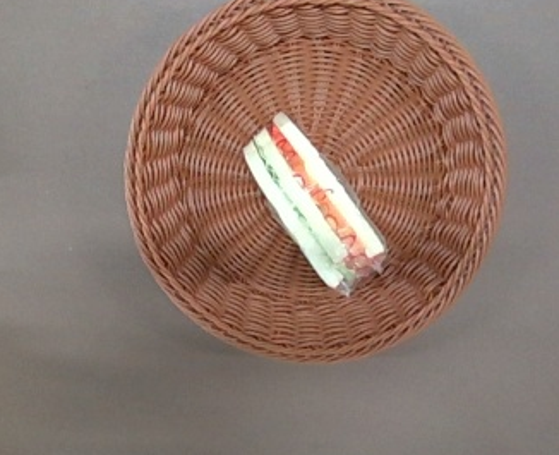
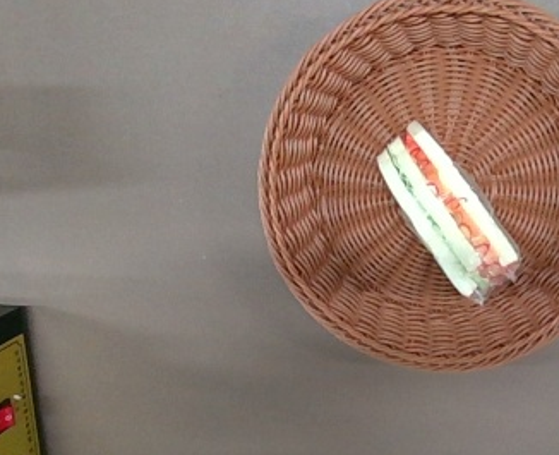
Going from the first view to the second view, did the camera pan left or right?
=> left
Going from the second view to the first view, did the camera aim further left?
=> no
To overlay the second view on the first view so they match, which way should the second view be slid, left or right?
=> left
